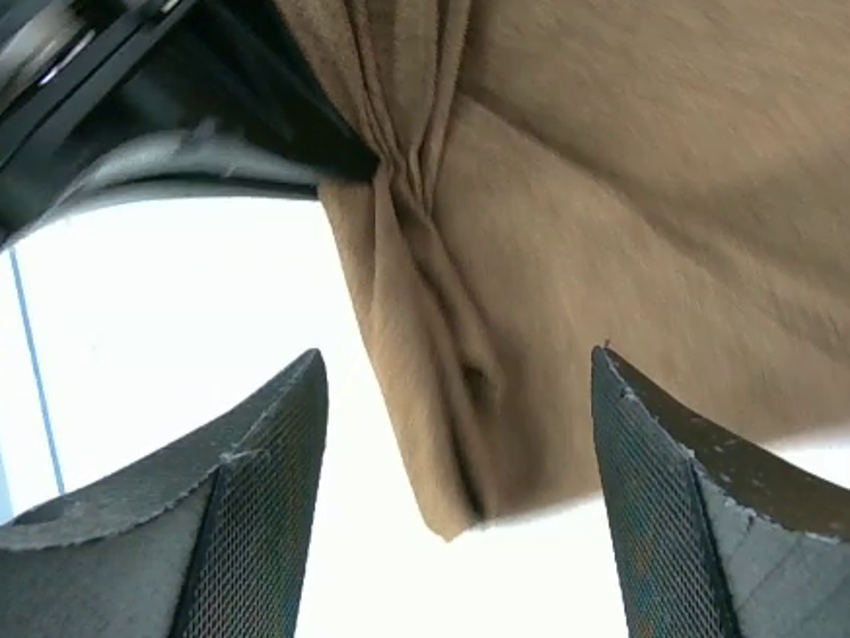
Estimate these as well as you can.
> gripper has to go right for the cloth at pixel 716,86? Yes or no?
Yes
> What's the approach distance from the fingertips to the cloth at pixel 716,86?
8.7 centimetres
